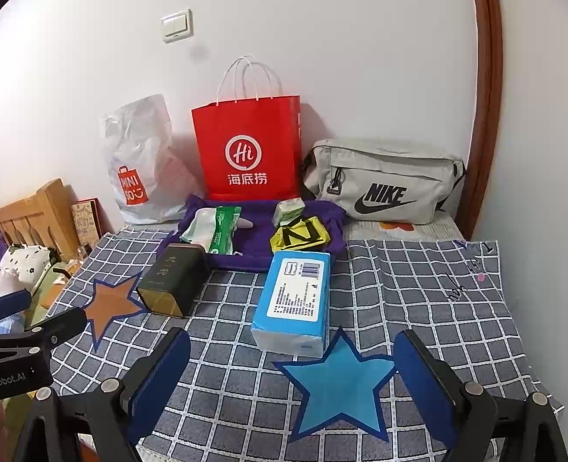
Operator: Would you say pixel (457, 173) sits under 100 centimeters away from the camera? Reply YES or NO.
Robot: YES.
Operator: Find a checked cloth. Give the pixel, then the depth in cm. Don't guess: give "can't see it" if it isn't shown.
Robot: (417, 292), 40 centimeters
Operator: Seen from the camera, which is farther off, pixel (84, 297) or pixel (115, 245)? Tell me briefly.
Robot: Given pixel (84, 297) and pixel (115, 245), the farther one from the lens is pixel (115, 245).
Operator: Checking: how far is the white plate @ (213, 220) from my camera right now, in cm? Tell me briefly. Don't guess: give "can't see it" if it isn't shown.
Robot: can't see it
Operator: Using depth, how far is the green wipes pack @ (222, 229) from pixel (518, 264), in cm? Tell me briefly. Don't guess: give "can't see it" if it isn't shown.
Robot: Measured in 3D, the distance from the green wipes pack @ (222, 229) to pixel (518, 264) is 66 centimeters.
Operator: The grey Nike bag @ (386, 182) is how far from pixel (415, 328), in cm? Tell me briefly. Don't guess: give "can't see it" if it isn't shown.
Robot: The actual distance between pixel (415, 328) and the grey Nike bag @ (386, 182) is close to 33 centimeters.
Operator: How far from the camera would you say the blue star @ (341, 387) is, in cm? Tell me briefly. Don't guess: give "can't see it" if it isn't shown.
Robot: The distance between the lens and the blue star @ (341, 387) is 28 centimeters.
